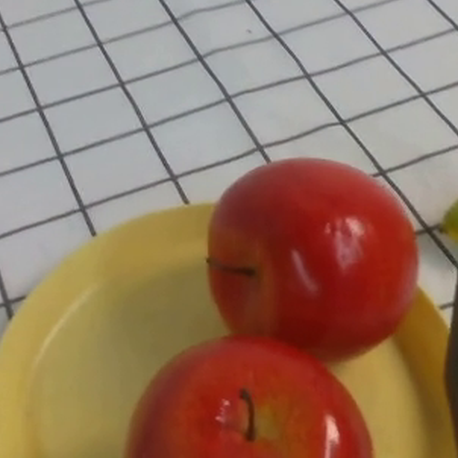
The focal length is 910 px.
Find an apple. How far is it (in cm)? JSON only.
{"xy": [244, 407], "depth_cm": 28.0}
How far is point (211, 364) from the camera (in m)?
0.289
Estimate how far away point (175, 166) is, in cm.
45.5
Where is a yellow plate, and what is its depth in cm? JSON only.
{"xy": [126, 301], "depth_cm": 39.6}
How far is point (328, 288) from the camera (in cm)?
31.4
